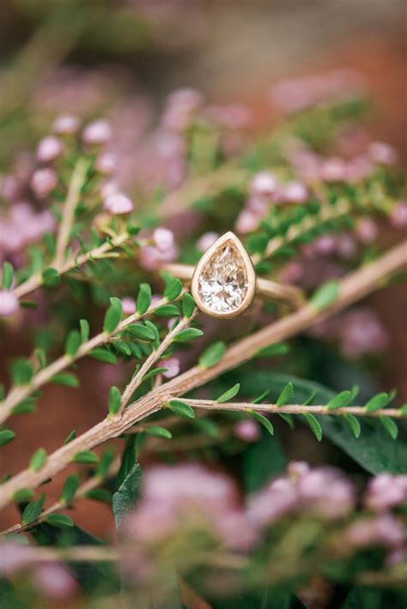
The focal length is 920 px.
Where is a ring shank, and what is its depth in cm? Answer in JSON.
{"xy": [260, 286], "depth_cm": 12.6}
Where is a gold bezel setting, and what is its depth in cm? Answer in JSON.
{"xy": [248, 275], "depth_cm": 11.6}
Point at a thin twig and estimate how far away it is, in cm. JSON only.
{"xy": [69, 211], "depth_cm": 13.4}
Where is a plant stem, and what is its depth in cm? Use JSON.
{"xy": [295, 408], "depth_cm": 11.5}
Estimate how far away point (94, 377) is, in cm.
16.5
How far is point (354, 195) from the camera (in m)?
0.14
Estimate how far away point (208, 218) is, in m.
0.17
